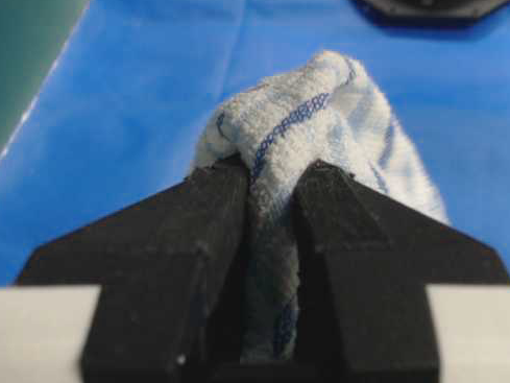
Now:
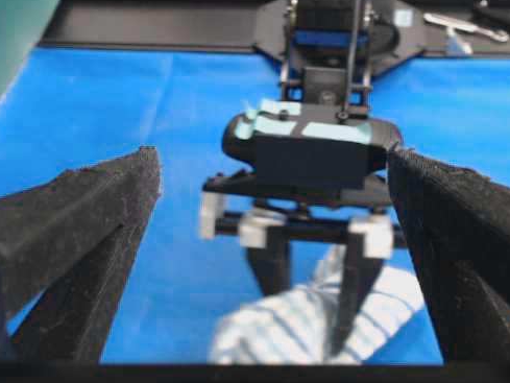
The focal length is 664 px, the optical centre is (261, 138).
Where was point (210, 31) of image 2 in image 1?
out of view
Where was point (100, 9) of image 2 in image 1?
out of view
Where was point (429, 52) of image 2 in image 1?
out of view
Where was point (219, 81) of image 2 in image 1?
[298, 26]
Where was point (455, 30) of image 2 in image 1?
out of view
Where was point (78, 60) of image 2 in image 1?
[144, 1]
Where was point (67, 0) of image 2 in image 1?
out of view
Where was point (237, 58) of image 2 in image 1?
out of view
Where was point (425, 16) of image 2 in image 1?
out of view
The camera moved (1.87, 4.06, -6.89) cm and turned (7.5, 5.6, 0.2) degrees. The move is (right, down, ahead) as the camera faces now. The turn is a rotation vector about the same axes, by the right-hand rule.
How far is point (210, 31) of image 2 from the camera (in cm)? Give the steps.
Match in image 1: out of view, so can't triangulate
Depth by eye ≈ 88.5 cm
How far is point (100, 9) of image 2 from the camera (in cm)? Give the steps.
Match in image 1: out of view, so can't triangulate
Depth by eye ≈ 95.0 cm
